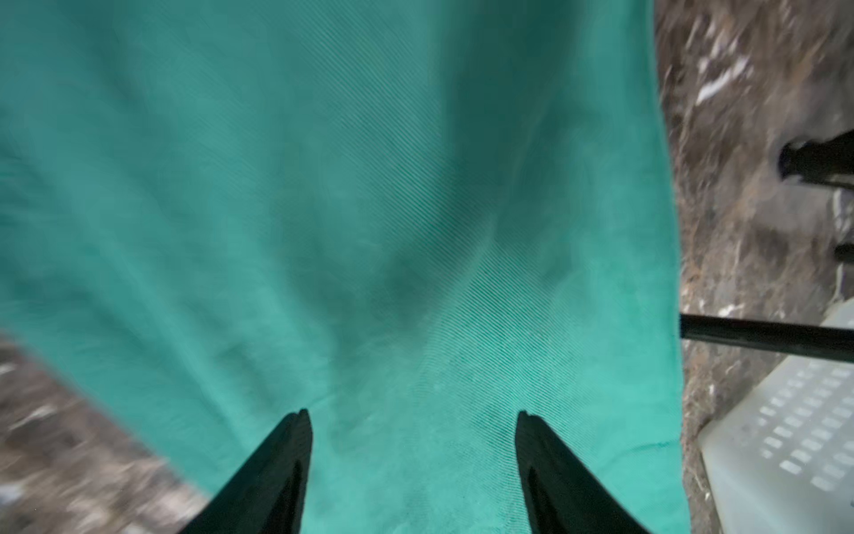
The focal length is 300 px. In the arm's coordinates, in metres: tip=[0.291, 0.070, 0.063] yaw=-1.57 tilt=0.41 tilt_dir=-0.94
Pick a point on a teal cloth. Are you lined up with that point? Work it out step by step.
Teal cloth: at (336, 208)
Spot straight below the gripper: (387, 354)
Offset right in the picture ≈ -0.018 m
Offset up in the picture ≈ 0.064 m
Picture right, in the arm's axes = (cos(yaw), sin(yaw)) = (cos(-1.57), sin(-1.57)) = (0.001, -1.000)
Picture up, in the arm's axes = (-sin(yaw), cos(yaw)) = (1.000, 0.001)
Move = offset right · picture right + offset up · picture up = -0.018 · (0.001, -1.000) + 0.064 · (1.000, 0.001) = (0.064, 0.018) m
Target = tip + move = (0.291, 0.070) + (0.064, 0.018) = (0.355, 0.088) m
Length of the move = √(0.064² + 0.018²) = 0.066 m
Lined up (within 0.02 m)? 0.066 ≥ 0.02, so no
